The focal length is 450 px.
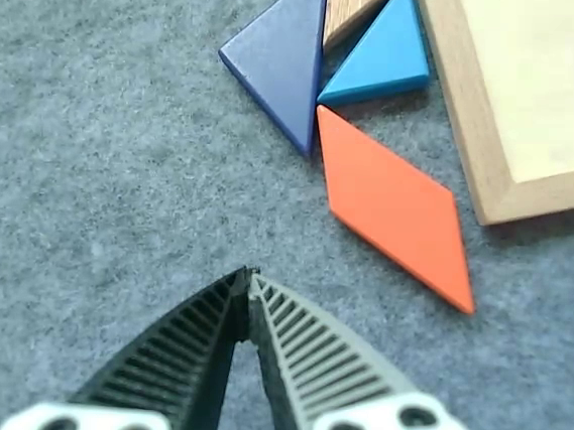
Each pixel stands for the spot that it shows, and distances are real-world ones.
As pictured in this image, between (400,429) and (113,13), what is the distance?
170 millimetres

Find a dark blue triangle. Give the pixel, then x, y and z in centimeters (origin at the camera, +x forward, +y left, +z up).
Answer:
(279, 52), at (14.5, 0.2, 5.2)

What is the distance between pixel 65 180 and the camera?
6.45 inches

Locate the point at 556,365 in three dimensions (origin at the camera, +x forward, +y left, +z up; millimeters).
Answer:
(128, -74, -41)

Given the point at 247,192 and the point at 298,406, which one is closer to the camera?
the point at 298,406

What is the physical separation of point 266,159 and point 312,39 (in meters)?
0.04

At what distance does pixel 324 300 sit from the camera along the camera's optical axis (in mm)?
142

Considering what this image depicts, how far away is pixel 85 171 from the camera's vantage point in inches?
6.42

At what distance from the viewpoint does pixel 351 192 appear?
0.445 ft

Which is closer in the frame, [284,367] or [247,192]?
[284,367]

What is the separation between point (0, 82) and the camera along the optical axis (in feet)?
0.58

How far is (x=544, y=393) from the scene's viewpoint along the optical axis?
0.419ft

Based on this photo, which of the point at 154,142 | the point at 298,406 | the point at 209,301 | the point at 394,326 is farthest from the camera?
the point at 154,142

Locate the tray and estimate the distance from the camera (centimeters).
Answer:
(466, 98), 13.6 centimeters

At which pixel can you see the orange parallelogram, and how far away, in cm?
[395,208], 13.3 cm

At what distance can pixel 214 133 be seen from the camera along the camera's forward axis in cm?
15.6

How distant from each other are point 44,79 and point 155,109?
0.05m

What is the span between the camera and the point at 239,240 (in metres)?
0.15

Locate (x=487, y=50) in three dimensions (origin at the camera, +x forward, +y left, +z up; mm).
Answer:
(140, -61, 50)

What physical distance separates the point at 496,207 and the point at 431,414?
7.3 centimetres
